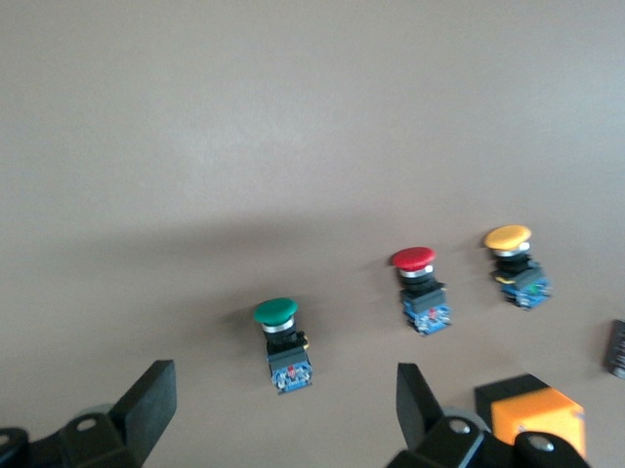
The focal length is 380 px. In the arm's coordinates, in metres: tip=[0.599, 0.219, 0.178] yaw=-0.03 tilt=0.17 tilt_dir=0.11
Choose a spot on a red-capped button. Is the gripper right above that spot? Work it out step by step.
Red-capped button: at (413, 258)
Where the gripper would land: (267, 282)
Error right in the image ~ 0.132 m
Error up in the image ~ 0.020 m
Image right, in the arm's axes = (cos(yaw), sin(yaw)) = (cos(-0.03), sin(-0.03)) = (1.000, -0.030)
Image up, in the arm's axes = (-sin(yaw), cos(yaw)) = (0.030, 1.000)
Move = error right * image right + error up * image up = 0.132 * (1.000, -0.030) + 0.020 * (0.030, 1.000) = (0.133, 0.016) m
Goal = tip + move = (0.599, 0.219) + (0.133, 0.016) = (0.732, 0.235) m
Distance to move = sqrt(0.133**2 + 0.016**2) = 0.134 m
Lined up (within 0.02 m)? 0.134 >= 0.02, so no
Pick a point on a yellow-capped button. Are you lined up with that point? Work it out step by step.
Yellow-capped button: at (506, 238)
Where the gripper would land: (267, 282)
Error right in the image ~ 0.229 m
Error up in the image ~ 0.036 m
Image right, in the arm's axes = (cos(yaw), sin(yaw)) = (cos(-0.03), sin(-0.03)) = (1.000, -0.030)
Image up, in the arm's axes = (-sin(yaw), cos(yaw)) = (0.030, 1.000)
Move = error right * image right + error up * image up = 0.229 * (1.000, -0.030) + 0.036 * (0.030, 1.000) = (0.230, 0.029) m
Goal = tip + move = (0.599, 0.219) + (0.230, 0.029) = (0.829, 0.248) m
Distance to move = sqrt(0.230**2 + 0.029**2) = 0.232 m
Lined up (within 0.02 m)? 0.232 >= 0.02, so no
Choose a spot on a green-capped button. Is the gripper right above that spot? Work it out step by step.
Green-capped button: at (274, 312)
Where the gripper would land: (267, 282)
Error right in the image ~ 0.005 m
Error up in the image ~ -0.022 m
Image right, in the arm's axes = (cos(yaw), sin(yaw)) = (cos(-0.03), sin(-0.03)) = (1.000, -0.030)
Image up, in the arm's axes = (-sin(yaw), cos(yaw)) = (0.030, 1.000)
Move = error right * image right + error up * image up = 0.005 * (1.000, -0.030) + (-0.022) * (0.030, 1.000) = (0.004, -0.022) m
Goal = tip + move = (0.599, 0.219) + (0.004, -0.022) = (0.603, 0.197) m
Distance to move = sqrt(0.004**2 + (-0.022)**2) = 0.022 m
Lined up (within 0.02 m)? 0.022 >= 0.02, so no
